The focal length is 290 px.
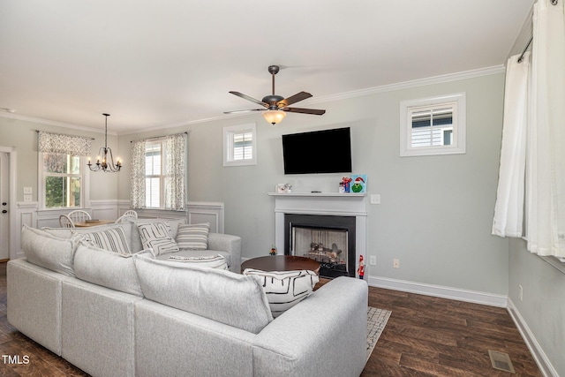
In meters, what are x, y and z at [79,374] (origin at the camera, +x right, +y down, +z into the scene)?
(-1.40, 1.28, 1.99)

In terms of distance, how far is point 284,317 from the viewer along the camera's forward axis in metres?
1.36

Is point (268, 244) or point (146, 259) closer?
point (146, 259)

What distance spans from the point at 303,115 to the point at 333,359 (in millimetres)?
3548

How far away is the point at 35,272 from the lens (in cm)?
224

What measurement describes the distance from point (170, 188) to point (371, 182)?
393cm

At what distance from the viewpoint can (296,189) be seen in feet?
14.8

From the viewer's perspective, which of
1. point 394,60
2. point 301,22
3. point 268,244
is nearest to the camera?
point 301,22

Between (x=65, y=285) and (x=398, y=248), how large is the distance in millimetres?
3485

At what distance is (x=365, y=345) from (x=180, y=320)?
1.27 m

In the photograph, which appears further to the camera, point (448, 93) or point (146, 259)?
point (448, 93)

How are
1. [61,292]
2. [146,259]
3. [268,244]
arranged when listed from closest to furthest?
[146,259] < [61,292] < [268,244]

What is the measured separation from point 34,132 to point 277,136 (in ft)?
15.2

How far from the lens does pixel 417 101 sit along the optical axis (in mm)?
3662

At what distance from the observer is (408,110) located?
373cm

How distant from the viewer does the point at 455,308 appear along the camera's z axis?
319 centimetres

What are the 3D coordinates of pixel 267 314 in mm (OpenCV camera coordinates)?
(-71, 583, 1340)

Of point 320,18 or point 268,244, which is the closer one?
point 320,18

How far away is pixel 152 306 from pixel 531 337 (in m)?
2.91

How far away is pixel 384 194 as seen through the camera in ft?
12.7

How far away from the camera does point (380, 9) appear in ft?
7.32

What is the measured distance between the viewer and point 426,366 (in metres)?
2.14

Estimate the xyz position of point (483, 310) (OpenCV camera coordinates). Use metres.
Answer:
(2.18, 1.32, 3.14)
